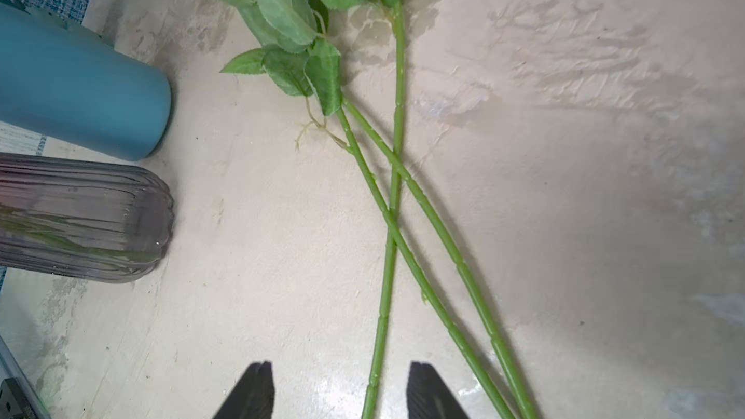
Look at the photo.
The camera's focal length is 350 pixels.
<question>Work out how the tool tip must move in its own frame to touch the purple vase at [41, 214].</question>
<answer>227 mm to the left, then 47 mm down, then 163 mm forward</answer>
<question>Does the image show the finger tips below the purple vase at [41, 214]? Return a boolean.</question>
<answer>True</answer>
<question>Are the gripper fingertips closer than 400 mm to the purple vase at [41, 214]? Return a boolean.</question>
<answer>True</answer>
